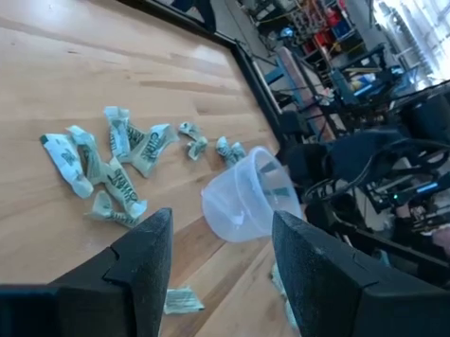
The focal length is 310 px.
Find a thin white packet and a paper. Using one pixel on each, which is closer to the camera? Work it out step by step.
Thin white packet: pixel (117, 184), depth ≈ 27.2 cm
Paper: pixel (57, 142), depth ≈ 24.2 cm
Compare the depths: 24.2 < 27.2
Answer: paper
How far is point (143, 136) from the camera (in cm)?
32.3
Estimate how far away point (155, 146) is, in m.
0.322
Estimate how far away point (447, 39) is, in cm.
354.1
